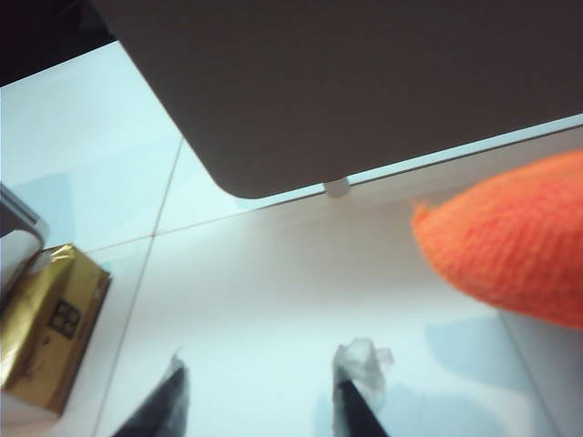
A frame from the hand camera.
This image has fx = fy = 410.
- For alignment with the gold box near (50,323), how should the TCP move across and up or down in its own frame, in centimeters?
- Shift 19 centimeters left and 15 centimeters down.
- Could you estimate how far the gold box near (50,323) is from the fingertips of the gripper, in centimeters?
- 30 centimeters away.
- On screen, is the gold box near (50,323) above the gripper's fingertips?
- Yes.
